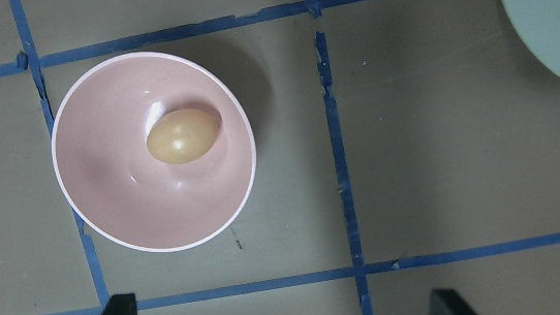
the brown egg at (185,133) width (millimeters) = 47
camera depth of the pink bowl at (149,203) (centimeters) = 39.8
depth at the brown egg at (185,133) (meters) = 0.372
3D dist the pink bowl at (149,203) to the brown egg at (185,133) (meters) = 0.072
